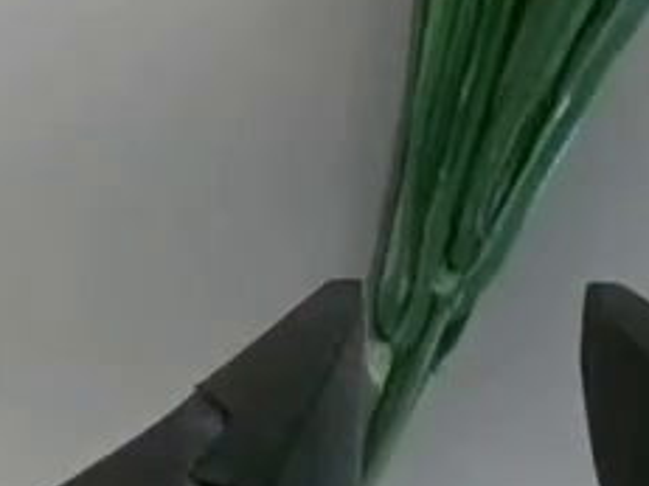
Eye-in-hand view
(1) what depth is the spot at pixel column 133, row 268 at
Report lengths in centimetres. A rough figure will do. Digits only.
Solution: 14
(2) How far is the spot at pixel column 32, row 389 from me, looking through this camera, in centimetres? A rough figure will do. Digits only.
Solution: 15
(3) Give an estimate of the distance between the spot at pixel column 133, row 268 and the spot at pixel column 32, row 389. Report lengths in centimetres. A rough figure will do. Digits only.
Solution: 3
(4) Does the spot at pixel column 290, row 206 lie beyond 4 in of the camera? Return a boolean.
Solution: True
